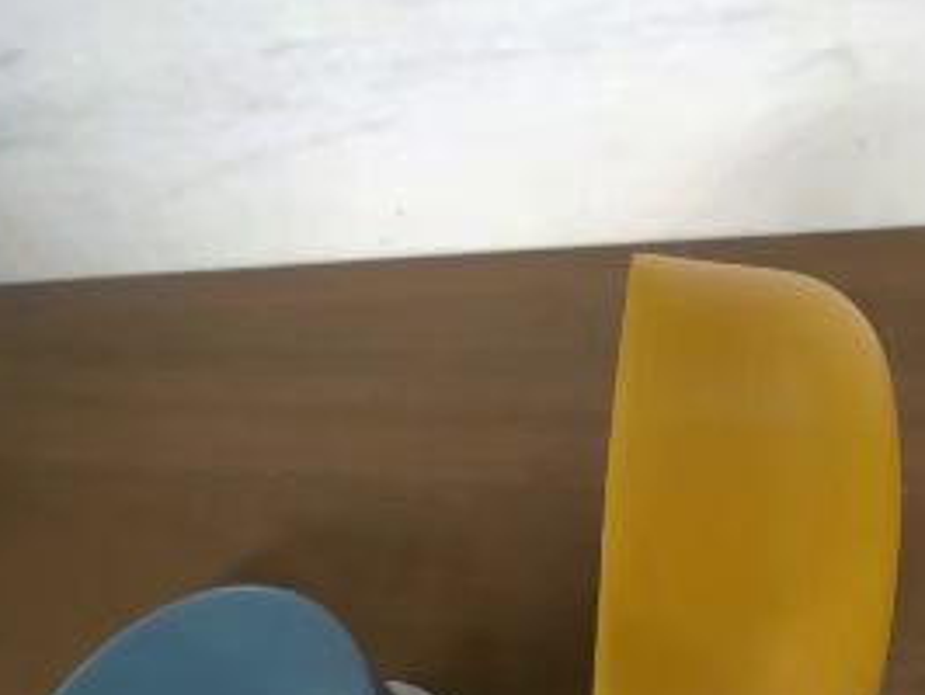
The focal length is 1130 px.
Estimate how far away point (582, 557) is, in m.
0.488
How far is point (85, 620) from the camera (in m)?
0.583
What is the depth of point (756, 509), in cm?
9.8
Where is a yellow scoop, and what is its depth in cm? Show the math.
Position in the image: (749, 557)
Edge pixels: (602, 550), (893, 569)
Apparent size = sqrt((893 - 602)^2 + (569 - 550)^2) = 292 px
Real size: about 2.7 cm
Distance = focal length * real size / apparent size = 1130 * 2.7 / 292 = 10.4 cm
